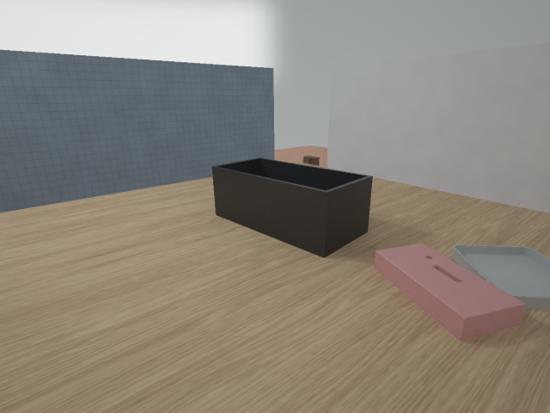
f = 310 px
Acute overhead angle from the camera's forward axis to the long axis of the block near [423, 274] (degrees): 16 deg
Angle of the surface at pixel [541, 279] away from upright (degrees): 90 deg
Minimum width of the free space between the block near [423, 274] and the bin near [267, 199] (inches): 2.2 inches
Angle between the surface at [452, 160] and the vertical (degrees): 0 deg
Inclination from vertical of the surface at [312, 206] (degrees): 0 deg
